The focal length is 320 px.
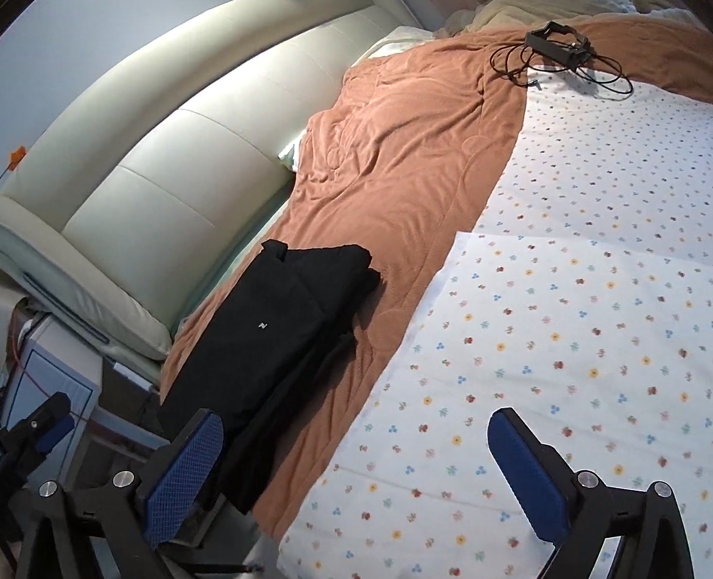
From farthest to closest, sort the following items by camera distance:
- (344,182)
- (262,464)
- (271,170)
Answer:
(271,170) > (344,182) > (262,464)

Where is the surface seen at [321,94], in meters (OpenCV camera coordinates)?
(-0.113, -0.641, 0.887)

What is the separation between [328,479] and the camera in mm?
212

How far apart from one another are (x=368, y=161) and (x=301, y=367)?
45.9cm

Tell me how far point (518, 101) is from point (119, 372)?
101.5 centimetres

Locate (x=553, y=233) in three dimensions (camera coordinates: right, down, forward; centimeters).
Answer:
(18.5, -5.8, 25.5)

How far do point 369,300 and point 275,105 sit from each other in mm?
773

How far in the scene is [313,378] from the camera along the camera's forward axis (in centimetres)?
31.2

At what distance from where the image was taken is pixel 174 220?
670 millimetres

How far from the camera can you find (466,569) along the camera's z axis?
4.81 inches

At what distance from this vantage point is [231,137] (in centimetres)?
73.8

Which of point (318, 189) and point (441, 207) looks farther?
point (318, 189)

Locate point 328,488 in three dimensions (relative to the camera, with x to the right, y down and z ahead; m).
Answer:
(-0.022, 0.151, 0.206)

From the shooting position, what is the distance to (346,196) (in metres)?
0.57

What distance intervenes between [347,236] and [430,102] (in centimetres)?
37.3

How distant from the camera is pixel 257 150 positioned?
785mm

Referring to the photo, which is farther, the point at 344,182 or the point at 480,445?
the point at 344,182

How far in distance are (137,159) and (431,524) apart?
0.89 meters

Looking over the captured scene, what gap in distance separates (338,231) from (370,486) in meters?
0.37

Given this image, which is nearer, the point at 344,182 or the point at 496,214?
the point at 496,214

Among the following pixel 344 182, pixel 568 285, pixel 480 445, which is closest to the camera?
pixel 480 445

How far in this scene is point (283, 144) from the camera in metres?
0.82

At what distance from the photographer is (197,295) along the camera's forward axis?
0.76 meters
